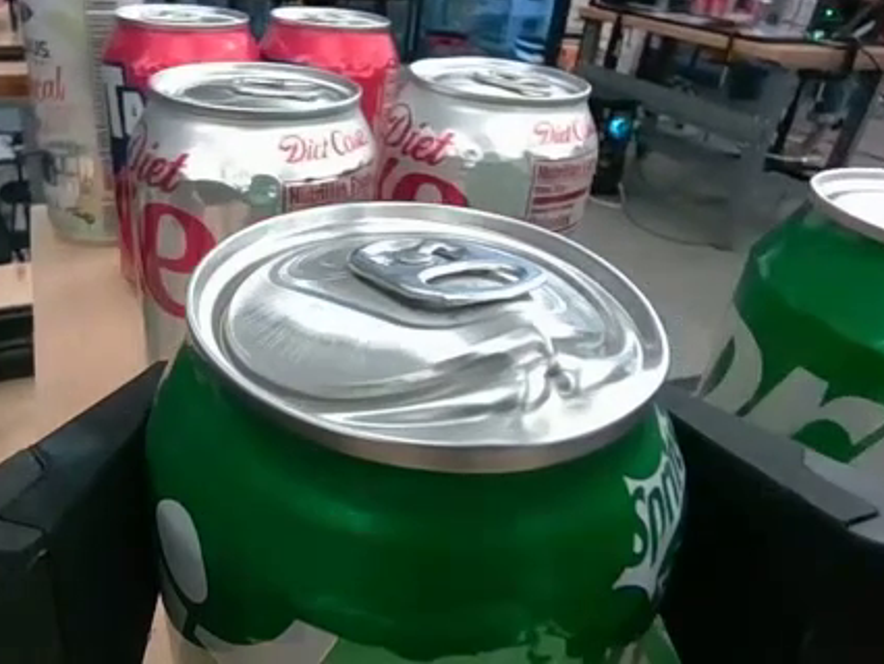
Would a leftward swipe starting at the silver can located at <486, 137>, as seen by the camera, head toward the red can located at <164, 38>?
yes

To move the red can located at <164, 38> away from the middle of the image, do I slide it left or right?
left

For a time-of-flight sensor at the lens, would the green Sprite can located at <418, 459> or the silver can located at <486, 137> return its echo earlier? Answer the silver can located at <486, 137> or the green Sprite can located at <418, 459>.
the green Sprite can

Printing this photo line by line beginning at the top, would the green Sprite can located at <418, 459> start printing earlier than the silver can located at <486, 137>?
no

Using screen coordinates where y increases downward, is the dy needed to move a cursor from the green Sprite can located at <418, 459> to the red can located at <164, 38> negative or positive?
negative

